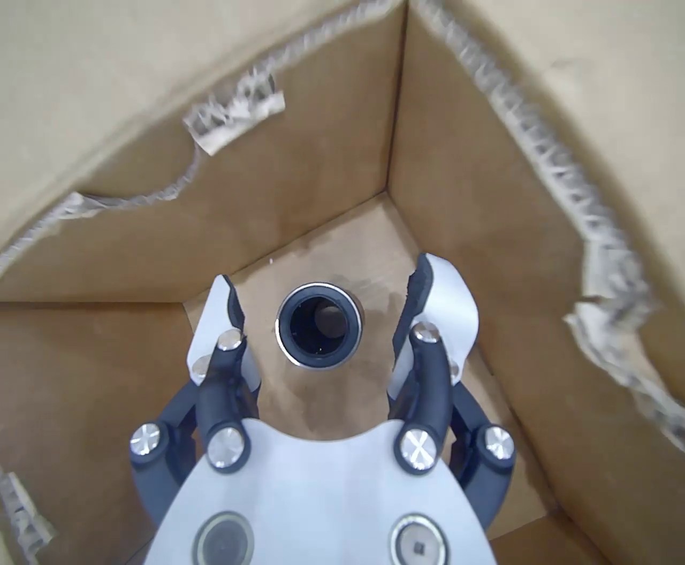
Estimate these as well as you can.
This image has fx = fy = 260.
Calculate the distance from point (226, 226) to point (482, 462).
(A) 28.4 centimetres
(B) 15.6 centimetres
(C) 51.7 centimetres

(B)

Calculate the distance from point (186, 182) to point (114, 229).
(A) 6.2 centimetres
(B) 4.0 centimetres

(B)

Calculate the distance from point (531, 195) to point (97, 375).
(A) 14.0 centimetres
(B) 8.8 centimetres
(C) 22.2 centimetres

(C)

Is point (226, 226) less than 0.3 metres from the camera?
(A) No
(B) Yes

(B)

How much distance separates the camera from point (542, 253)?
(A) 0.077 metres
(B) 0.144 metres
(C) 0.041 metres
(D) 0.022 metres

(A)

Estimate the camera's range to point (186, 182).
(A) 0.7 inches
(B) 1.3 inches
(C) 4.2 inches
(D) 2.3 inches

(C)

